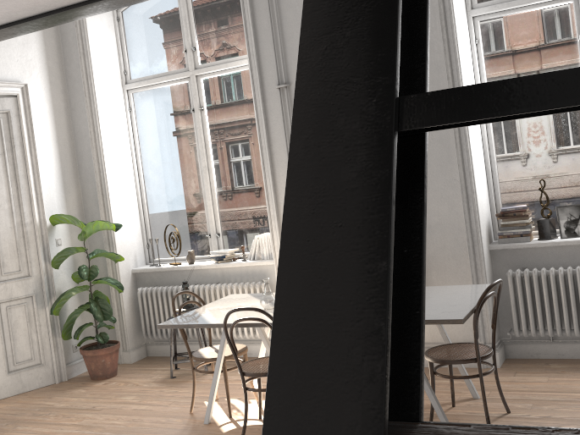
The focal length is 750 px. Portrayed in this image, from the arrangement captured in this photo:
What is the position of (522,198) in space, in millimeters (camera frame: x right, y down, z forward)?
(1933, -162, 6400)

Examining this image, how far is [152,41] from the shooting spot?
776cm

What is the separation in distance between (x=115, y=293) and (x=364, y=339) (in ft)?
24.6

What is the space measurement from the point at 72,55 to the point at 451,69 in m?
3.90

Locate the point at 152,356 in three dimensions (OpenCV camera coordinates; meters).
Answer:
(-1.44, 1.46, 7.88)

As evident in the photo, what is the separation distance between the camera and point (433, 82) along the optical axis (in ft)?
20.0

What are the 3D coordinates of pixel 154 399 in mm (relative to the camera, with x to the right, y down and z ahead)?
(-1139, 1531, 6308)

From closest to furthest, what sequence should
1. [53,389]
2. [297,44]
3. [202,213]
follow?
1. [297,44]
2. [53,389]
3. [202,213]

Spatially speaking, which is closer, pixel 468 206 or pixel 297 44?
pixel 468 206

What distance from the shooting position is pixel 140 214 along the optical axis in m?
8.01

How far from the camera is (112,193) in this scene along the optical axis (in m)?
7.63

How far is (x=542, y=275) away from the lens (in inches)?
236

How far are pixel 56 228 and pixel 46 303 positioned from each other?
755 mm

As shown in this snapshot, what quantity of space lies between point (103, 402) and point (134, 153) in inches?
109

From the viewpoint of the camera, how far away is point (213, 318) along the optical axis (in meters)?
5.42

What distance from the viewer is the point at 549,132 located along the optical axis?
625 centimetres

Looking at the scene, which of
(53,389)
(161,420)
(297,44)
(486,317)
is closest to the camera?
(161,420)

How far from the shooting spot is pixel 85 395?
21.9 ft

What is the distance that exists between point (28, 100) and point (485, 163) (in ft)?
14.1

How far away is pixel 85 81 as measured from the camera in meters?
7.53

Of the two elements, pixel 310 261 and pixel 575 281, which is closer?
pixel 310 261

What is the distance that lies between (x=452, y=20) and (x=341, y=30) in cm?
570

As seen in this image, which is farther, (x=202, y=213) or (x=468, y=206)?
(x=202, y=213)
